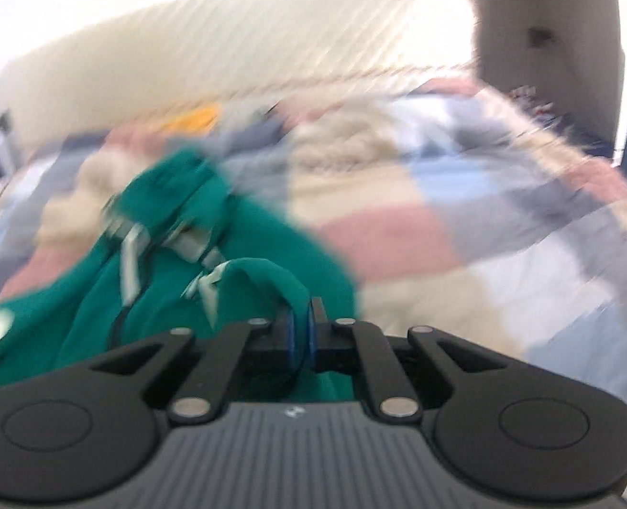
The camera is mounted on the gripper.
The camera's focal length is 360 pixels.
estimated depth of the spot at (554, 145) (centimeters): 67.4
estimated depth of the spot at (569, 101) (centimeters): 103.2
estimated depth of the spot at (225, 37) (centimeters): 89.8
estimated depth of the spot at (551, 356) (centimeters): 27.4
